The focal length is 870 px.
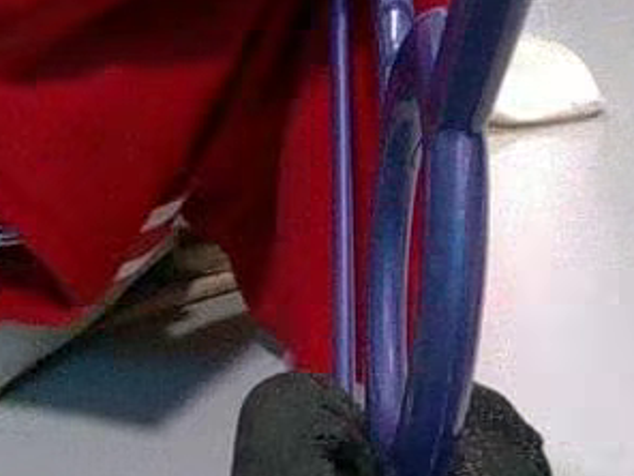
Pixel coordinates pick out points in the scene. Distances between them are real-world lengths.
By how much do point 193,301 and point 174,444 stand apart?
8.2cm

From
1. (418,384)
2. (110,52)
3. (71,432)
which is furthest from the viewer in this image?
(71,432)

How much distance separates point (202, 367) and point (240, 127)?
0.385 feet

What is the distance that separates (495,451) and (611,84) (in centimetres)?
47.0

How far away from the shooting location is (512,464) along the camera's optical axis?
0.238 feet

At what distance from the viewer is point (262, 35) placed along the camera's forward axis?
0.667 feet

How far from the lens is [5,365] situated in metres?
0.307

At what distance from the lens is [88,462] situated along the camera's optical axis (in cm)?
27.4

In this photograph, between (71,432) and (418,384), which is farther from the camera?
(71,432)

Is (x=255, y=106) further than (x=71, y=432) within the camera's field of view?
No

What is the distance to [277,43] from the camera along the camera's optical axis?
20.6 centimetres

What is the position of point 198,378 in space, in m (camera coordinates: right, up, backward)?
(-0.042, -0.050, -0.301)

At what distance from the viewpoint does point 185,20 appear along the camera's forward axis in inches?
7.64

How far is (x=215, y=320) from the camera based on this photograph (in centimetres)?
33.1

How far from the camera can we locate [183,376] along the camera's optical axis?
30.4 centimetres

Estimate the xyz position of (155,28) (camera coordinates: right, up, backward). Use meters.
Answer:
(-0.036, 0.045, -0.194)

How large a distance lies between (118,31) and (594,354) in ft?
0.599

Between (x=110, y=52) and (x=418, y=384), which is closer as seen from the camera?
(x=418, y=384)

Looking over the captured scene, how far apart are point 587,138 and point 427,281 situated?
40.5cm

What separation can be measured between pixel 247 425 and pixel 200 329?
250mm

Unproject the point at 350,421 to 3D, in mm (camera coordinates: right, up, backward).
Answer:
(3, -17, -79)

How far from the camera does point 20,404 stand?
30.8 cm

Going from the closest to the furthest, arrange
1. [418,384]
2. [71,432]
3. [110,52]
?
1. [418,384]
2. [110,52]
3. [71,432]
